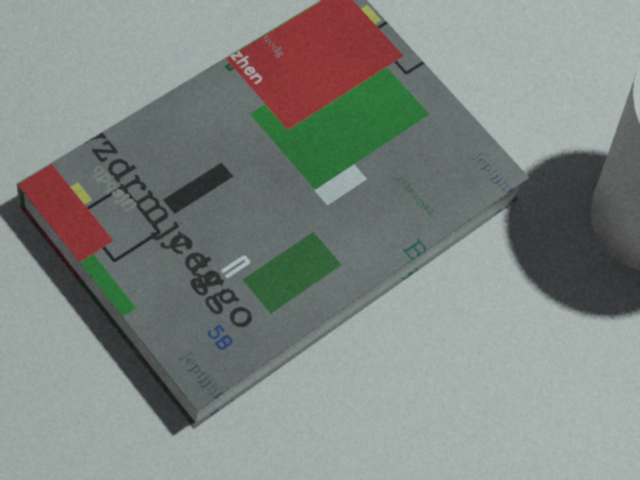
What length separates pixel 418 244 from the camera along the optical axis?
2.394 ft

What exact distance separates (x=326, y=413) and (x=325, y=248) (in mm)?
76

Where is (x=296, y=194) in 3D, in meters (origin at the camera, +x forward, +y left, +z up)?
(0.733, 0.011, 0.021)

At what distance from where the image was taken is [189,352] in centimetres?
69.1

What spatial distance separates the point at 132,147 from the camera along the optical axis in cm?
73.2

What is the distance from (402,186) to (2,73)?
204mm

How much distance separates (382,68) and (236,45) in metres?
0.08

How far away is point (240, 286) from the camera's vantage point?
708 mm

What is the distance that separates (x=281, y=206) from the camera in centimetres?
72.9

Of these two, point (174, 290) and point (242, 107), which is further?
point (242, 107)

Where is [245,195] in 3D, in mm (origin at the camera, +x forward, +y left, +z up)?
(729, 35, 21)

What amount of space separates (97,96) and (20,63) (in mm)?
42

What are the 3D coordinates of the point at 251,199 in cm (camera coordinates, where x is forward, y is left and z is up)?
(72.8, 3.2, 1.9)

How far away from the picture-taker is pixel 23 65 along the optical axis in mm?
771

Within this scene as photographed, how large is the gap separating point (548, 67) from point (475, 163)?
90 millimetres

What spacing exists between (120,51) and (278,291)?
160 millimetres

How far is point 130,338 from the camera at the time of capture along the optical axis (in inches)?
28.04

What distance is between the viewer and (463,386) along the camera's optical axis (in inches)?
28.60

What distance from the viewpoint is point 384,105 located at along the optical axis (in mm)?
761
